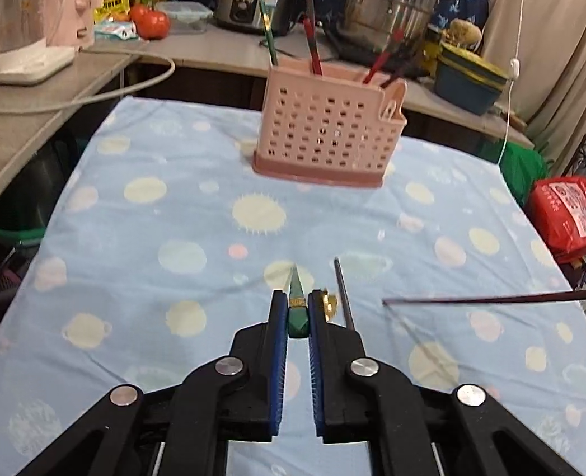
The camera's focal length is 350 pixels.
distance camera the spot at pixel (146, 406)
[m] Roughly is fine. around 0.07 m
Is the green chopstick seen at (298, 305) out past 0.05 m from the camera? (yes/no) yes
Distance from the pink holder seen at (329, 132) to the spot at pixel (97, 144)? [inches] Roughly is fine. around 13 in
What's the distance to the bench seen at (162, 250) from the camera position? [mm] around 321 mm
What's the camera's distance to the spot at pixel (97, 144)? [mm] around 419 mm
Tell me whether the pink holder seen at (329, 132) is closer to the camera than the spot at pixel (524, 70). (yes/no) yes
